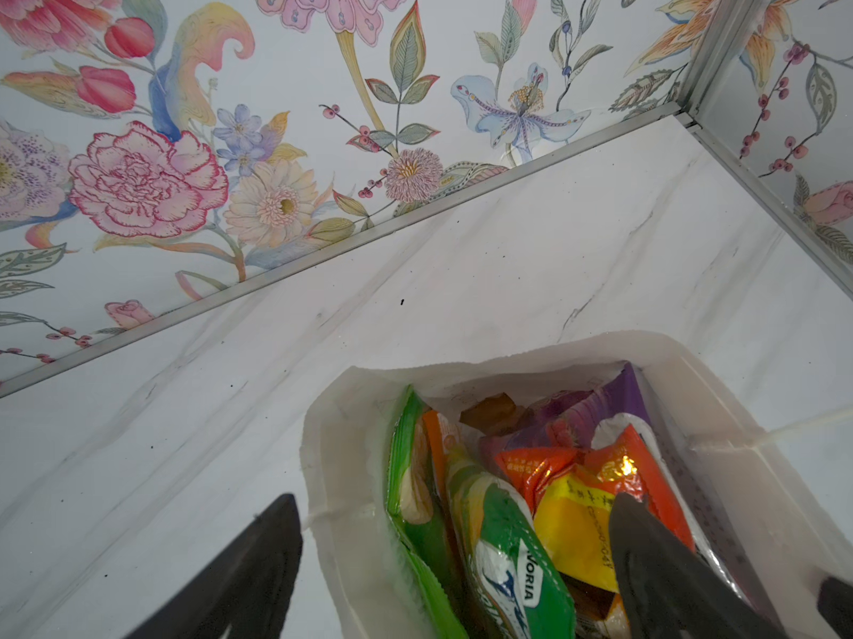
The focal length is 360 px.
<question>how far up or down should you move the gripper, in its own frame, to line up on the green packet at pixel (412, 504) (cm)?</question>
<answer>Down: 9.7 cm.</answer>
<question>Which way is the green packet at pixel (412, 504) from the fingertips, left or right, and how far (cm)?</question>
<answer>Left: 2.5 cm.</answer>
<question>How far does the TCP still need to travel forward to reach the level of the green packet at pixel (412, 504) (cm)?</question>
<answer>Roughly 7.5 cm.</answer>
